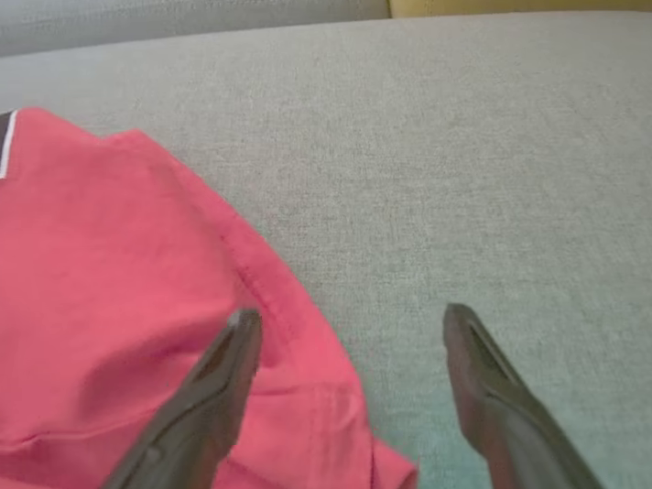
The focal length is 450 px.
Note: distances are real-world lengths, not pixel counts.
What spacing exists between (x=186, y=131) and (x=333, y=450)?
198 mm

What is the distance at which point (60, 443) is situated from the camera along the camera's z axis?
0.119 meters

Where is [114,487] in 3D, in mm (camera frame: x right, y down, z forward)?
(-30, 35, 62)

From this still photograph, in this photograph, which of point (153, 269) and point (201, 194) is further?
point (201, 194)

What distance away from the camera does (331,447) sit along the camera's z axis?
117 millimetres

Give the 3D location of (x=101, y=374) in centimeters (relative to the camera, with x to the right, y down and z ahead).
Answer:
(-6.4, 3.7, 12.7)

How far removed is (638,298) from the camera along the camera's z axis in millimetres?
170

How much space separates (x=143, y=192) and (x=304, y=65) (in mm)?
173

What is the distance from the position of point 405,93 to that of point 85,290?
0.658 ft

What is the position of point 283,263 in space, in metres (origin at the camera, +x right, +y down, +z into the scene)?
(-0.016, 0.007, 0.175)

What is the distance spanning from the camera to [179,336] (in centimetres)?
13.7

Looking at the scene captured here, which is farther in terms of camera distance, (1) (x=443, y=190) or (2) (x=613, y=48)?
(2) (x=613, y=48)

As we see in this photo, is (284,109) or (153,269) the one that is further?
(284,109)

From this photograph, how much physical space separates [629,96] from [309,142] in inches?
7.37

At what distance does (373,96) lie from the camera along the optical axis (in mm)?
269

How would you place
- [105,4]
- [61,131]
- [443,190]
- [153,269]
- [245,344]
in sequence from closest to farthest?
1. [245,344]
2. [153,269]
3. [61,131]
4. [443,190]
5. [105,4]

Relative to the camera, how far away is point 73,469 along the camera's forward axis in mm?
121

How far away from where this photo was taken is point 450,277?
182 millimetres

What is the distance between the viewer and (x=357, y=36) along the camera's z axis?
0.334 meters

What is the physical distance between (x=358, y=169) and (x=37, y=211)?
0.448ft

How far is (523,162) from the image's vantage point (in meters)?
0.223

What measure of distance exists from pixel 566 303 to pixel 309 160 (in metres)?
0.135

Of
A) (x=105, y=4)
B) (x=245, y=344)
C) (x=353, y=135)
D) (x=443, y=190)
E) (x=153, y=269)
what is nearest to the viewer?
(x=245, y=344)
